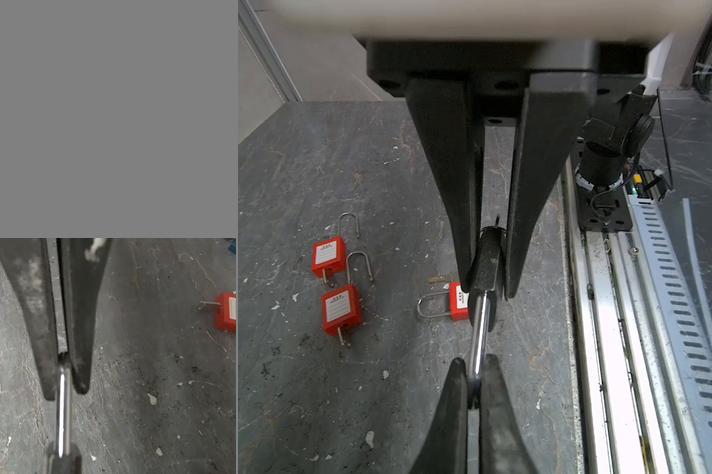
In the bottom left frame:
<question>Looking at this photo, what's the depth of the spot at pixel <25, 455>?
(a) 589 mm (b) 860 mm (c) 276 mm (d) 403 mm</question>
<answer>c</answer>
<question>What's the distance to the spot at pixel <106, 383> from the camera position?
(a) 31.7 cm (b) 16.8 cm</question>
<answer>a</answer>
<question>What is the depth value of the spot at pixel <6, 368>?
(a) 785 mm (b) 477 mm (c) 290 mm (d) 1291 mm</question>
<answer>c</answer>
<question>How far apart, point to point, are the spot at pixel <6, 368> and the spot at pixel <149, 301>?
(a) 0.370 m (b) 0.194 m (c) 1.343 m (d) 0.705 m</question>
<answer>b</answer>
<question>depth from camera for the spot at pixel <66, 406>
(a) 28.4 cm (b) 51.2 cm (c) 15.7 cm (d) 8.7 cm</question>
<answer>d</answer>
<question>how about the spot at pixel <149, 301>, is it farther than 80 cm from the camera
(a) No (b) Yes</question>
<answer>a</answer>
